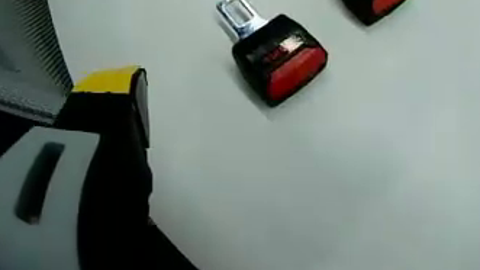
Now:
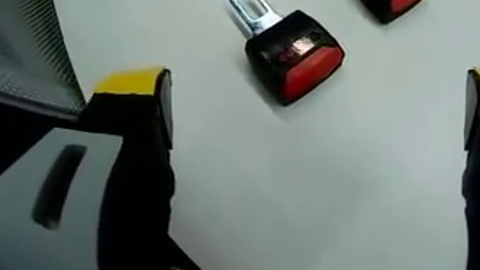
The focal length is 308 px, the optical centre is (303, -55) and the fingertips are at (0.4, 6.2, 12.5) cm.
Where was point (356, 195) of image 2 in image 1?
[353, 195]
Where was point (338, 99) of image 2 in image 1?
[323, 99]
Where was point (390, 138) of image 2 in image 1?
[378, 135]
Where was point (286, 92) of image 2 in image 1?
[271, 92]
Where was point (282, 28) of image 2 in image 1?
[266, 31]
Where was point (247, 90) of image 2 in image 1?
[236, 92]
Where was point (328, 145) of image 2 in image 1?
[316, 144]
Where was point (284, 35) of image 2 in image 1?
[269, 38]
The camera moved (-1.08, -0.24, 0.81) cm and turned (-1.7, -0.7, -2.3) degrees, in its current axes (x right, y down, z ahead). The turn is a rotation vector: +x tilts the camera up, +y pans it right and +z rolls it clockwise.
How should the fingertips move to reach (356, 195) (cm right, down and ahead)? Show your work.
In image 1: (353, 195)
Lens distortion: too large to triangulate
Estimated depth: about 13.9 cm
Right of the camera: about 3.2 cm
Down from the camera: about 15.1 cm
Offset = (right, down, depth) - fingertips = (3.2, 15.1, 13.9) - (0.4, 6.2, 12.5) = (2.8, 8.9, 1.4) cm
Between the fingers? no
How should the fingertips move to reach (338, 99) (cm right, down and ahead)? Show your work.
In image 1: (323, 99)
Lens distortion: too large to triangulate
Estimated depth: about 18.6 cm
Right of the camera: about 2.3 cm
Down from the camera: about 10.2 cm
Offset = (right, down, depth) - fingertips = (2.3, 10.2, 18.6) - (0.4, 6.2, 12.5) = (1.9, 4.0, 6.1) cm
Between the fingers? no
